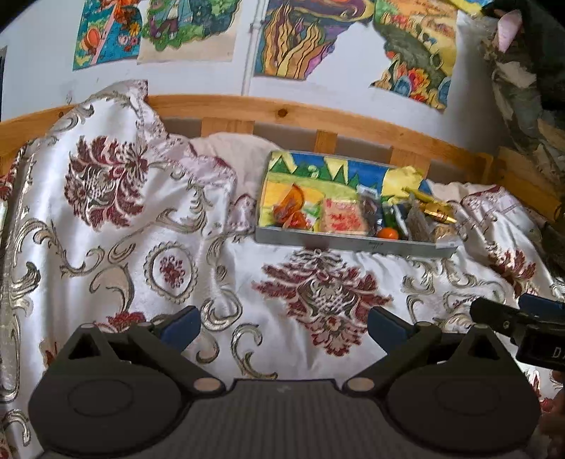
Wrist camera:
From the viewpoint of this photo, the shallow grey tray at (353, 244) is 0.388 m away.
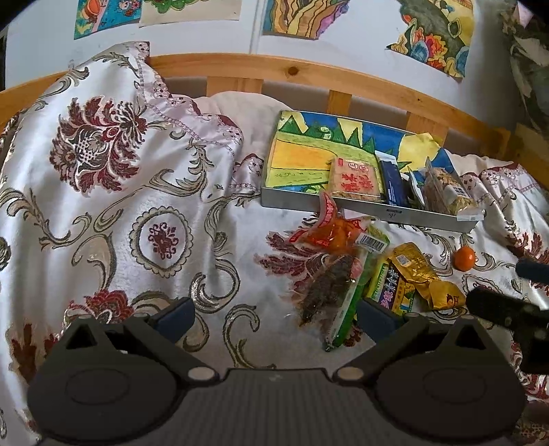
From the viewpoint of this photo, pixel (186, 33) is 0.425 m away.
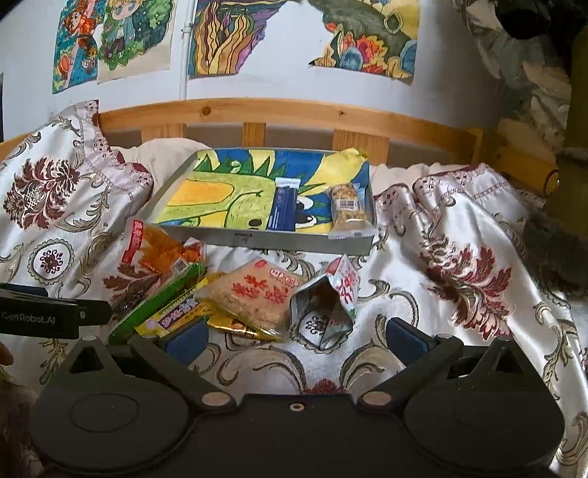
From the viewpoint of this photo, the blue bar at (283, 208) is 0.418 m away.
